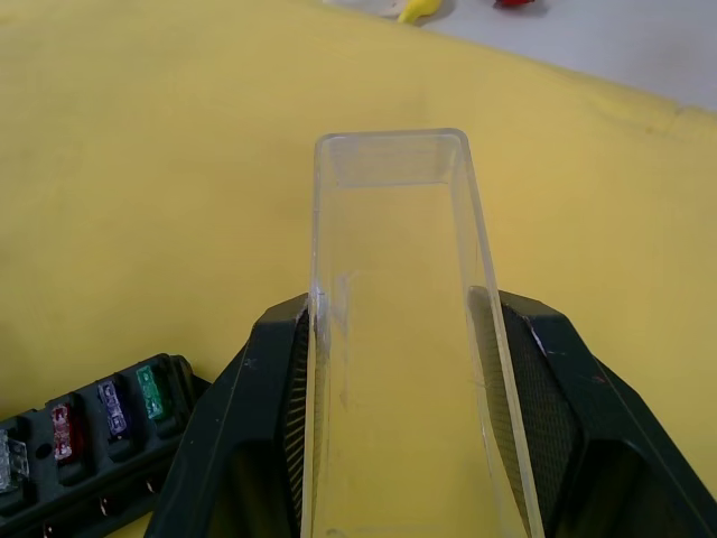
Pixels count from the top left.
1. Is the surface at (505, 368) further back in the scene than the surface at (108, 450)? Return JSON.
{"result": false}
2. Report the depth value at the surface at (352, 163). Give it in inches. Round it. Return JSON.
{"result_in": 5}
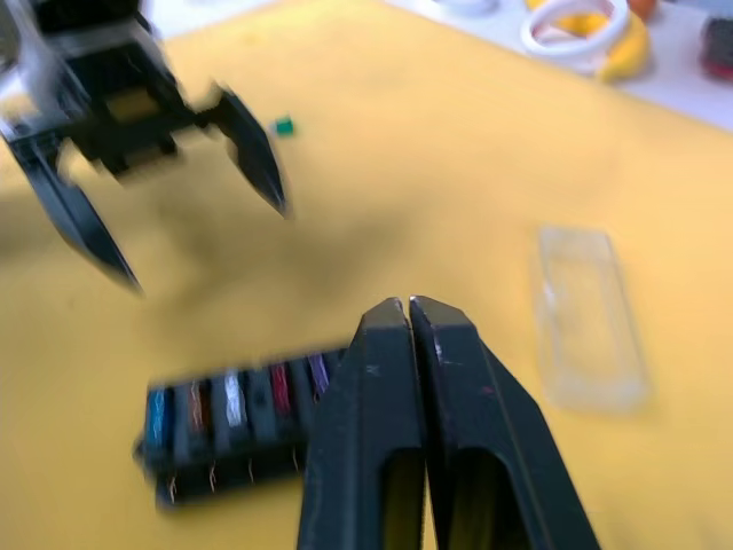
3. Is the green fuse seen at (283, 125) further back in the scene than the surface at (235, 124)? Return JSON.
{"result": true}
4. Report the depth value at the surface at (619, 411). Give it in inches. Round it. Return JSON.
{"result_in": 8}
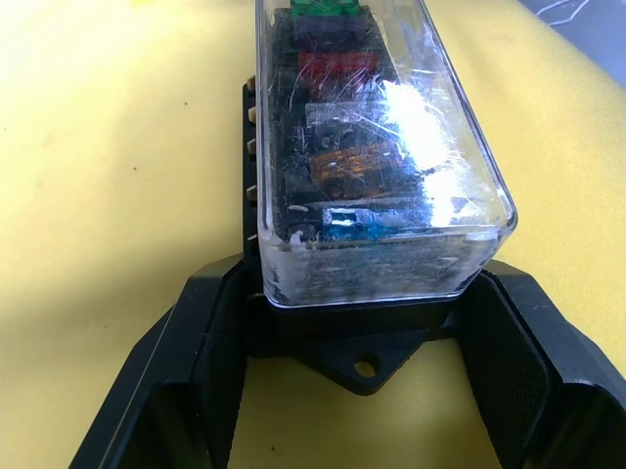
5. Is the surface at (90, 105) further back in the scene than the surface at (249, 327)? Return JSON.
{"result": true}
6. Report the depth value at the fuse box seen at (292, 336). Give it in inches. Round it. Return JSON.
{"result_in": 3}
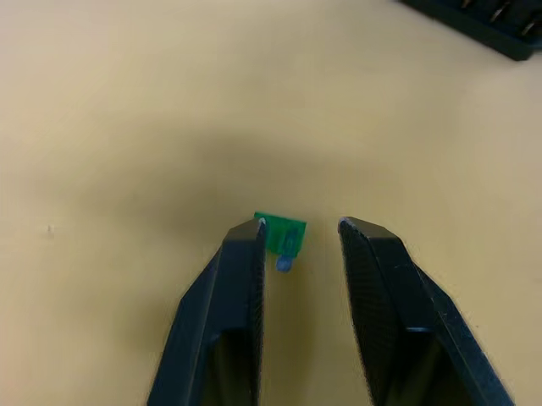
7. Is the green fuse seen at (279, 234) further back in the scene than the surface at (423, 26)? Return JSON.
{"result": false}
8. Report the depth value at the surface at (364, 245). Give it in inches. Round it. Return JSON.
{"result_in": 3}
